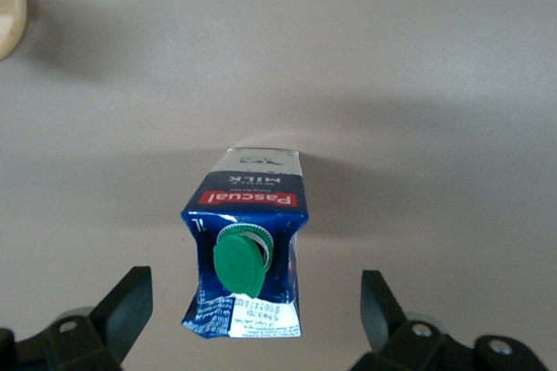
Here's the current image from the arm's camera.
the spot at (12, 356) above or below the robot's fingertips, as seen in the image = below
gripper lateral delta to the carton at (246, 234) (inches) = left by 0.3
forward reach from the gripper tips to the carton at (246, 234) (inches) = 1.0
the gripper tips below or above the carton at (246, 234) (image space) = below
